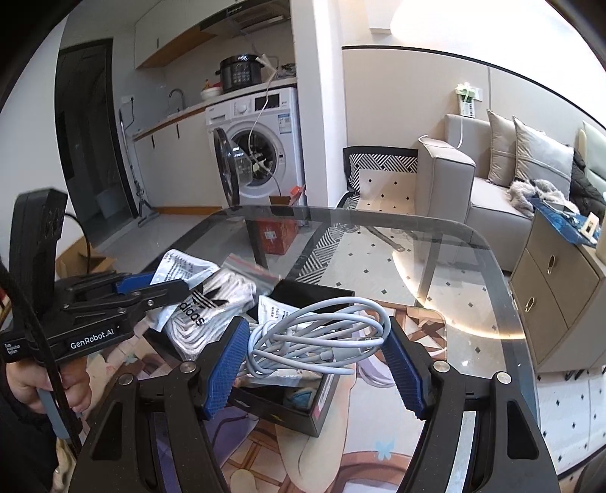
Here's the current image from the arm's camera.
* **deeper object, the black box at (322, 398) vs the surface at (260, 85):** The surface at (260, 85)
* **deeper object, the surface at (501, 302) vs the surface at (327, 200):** The surface at (327, 200)
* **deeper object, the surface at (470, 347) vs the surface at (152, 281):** The surface at (470, 347)
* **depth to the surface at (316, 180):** 48.3 in
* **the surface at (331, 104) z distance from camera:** 42.6 in
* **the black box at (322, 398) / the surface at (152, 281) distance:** 6.8 in
